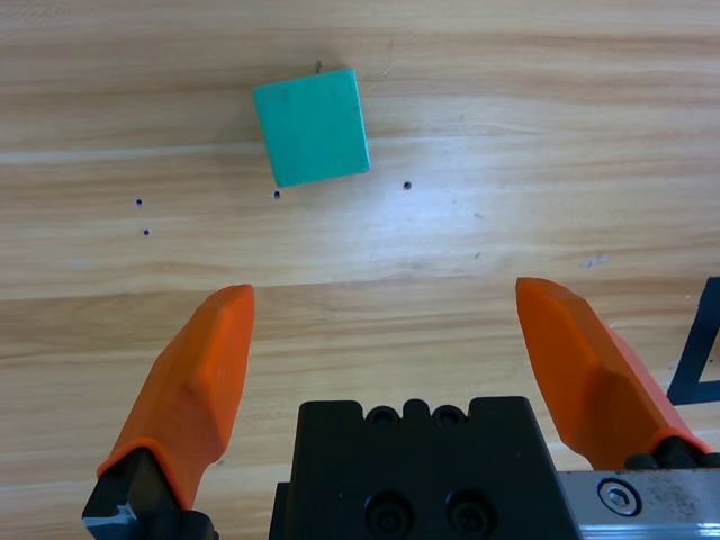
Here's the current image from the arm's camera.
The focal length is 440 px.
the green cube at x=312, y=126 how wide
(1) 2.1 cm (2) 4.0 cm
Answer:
(2)
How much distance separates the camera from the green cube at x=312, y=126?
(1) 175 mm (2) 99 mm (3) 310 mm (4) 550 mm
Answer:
(1)
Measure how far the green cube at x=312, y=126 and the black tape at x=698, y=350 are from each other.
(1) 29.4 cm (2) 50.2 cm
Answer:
(1)
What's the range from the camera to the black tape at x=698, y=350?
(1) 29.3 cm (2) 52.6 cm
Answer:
(1)
